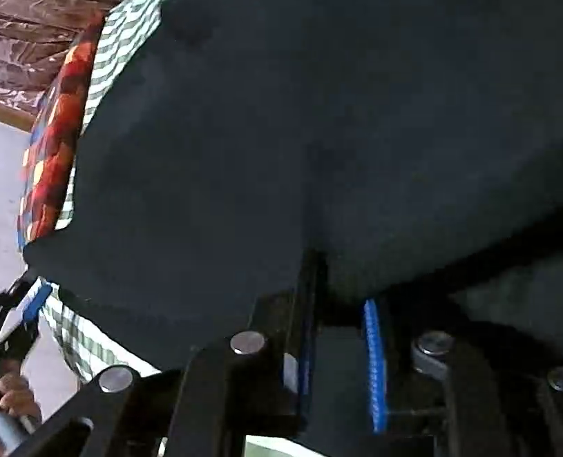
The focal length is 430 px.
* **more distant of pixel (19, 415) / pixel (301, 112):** pixel (19, 415)
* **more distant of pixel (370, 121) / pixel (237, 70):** pixel (237, 70)
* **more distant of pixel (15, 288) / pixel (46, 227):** pixel (46, 227)
